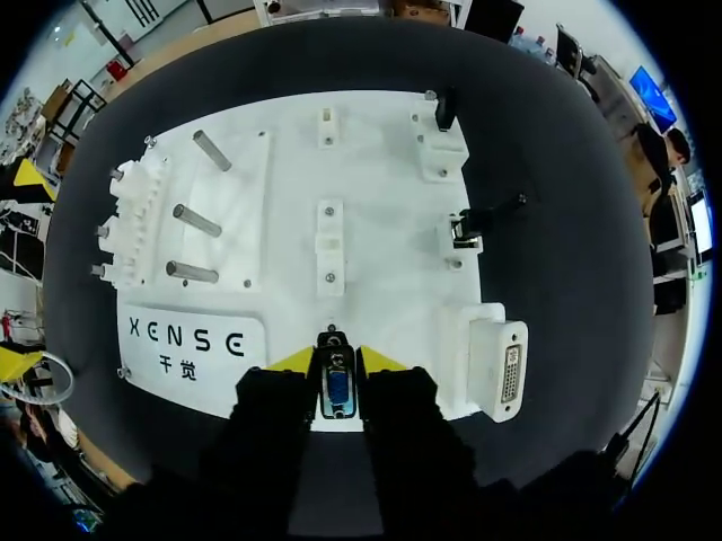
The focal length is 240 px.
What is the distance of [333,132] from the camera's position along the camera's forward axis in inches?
5.89

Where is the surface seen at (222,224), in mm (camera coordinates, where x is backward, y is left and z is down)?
(-142, 82, -26)

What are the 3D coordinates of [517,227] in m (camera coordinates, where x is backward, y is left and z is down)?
(-0.143, -0.125, -0.027)

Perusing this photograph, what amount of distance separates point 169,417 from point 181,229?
160 mm

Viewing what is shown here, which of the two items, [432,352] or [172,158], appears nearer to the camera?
[432,352]

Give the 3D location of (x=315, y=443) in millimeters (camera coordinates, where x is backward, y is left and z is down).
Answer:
(-124, 21, 119)

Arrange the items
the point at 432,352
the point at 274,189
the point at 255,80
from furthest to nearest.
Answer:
1. the point at 255,80
2. the point at 274,189
3. the point at 432,352

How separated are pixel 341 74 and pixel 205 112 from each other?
0.139m

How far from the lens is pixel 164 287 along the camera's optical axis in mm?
140

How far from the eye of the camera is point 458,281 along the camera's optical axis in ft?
0.435

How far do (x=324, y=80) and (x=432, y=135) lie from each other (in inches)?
4.83

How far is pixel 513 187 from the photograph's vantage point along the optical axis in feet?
0.485

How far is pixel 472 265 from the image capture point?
0.133 metres

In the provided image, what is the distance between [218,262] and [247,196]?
0.047 m

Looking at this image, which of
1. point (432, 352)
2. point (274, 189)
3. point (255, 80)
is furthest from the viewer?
point (255, 80)

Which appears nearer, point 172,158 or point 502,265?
point 502,265

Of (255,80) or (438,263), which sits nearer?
(438,263)

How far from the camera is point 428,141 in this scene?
13.0 cm

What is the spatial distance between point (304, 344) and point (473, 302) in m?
0.104

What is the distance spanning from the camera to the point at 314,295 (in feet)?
0.448

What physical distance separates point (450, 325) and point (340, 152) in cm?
12.9

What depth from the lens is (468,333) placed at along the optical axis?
0.333 feet

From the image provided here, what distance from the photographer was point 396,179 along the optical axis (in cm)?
14.6
